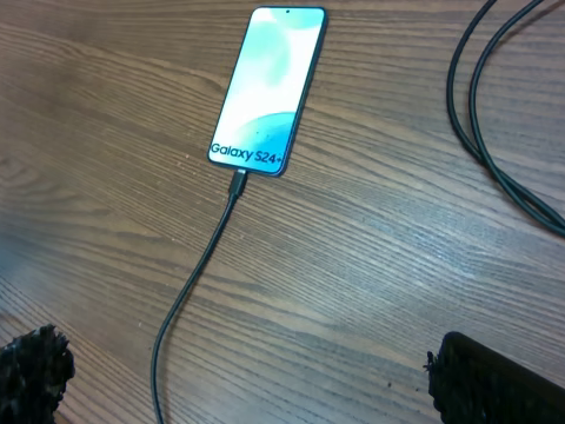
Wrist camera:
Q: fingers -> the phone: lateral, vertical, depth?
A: Right 1.2 centimeters, up 3.2 centimeters, forward 28.6 centimeters.
